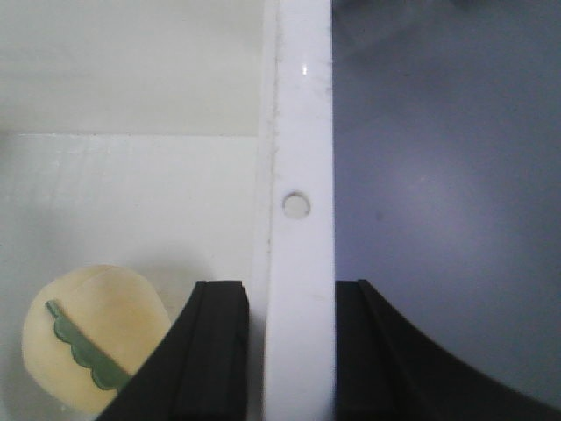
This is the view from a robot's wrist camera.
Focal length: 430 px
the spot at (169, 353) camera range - 8 cm.
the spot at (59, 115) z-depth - 32 cm.
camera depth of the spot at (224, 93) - 29 cm.
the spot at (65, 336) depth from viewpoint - 24 cm.
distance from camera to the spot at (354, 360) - 8 cm.
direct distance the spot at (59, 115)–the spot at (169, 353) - 30 cm.
